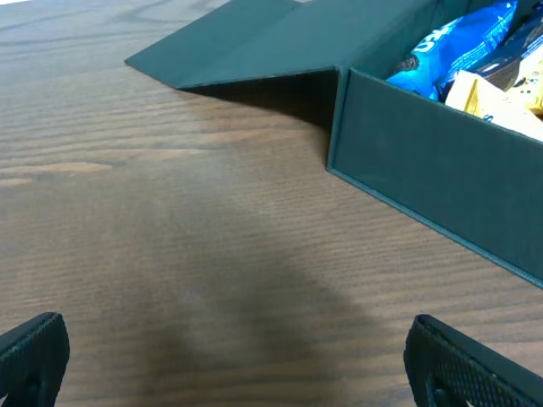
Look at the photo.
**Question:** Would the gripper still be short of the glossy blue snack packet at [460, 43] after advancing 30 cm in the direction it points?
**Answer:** No

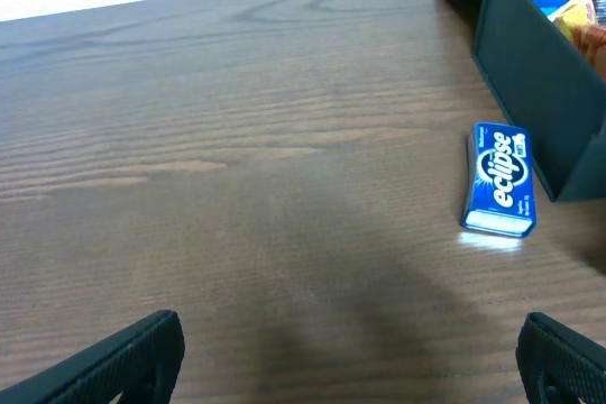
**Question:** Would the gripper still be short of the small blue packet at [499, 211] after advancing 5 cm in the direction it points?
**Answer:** Yes

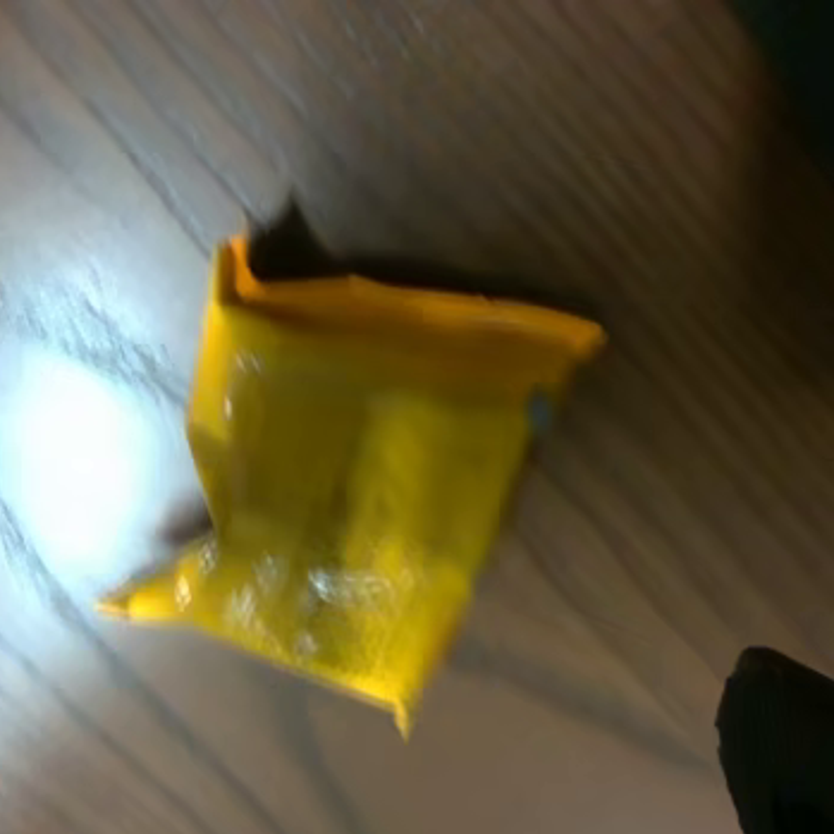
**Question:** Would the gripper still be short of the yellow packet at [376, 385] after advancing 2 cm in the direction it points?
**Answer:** Yes

